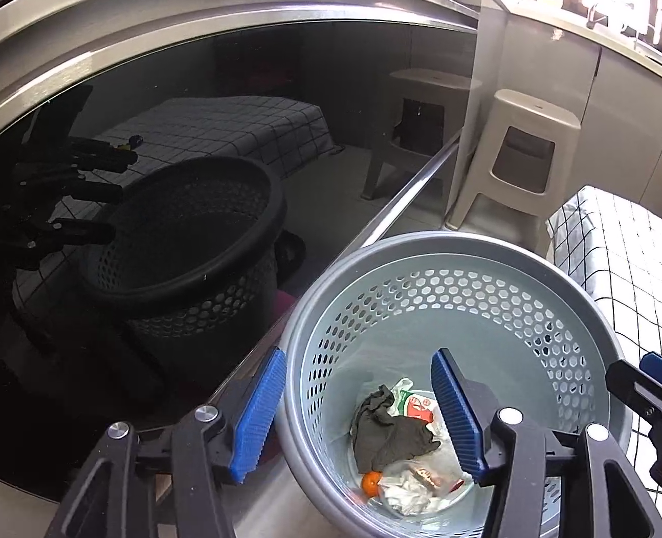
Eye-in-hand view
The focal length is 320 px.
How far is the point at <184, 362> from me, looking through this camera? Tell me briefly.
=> Approximately 22.2 centimeters.
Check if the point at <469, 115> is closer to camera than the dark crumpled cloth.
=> No
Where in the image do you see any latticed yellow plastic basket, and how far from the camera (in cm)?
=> The camera can't see the latticed yellow plastic basket from here.
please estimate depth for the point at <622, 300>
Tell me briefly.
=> 22.3 centimeters from the camera.
